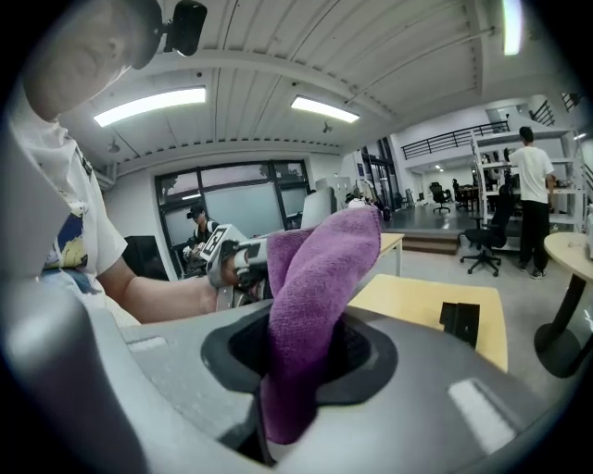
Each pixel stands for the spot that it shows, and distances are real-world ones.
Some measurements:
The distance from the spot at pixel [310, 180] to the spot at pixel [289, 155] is 0.8 m.
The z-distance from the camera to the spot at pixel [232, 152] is 2.3 m.
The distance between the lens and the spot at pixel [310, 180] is 3.4 m.
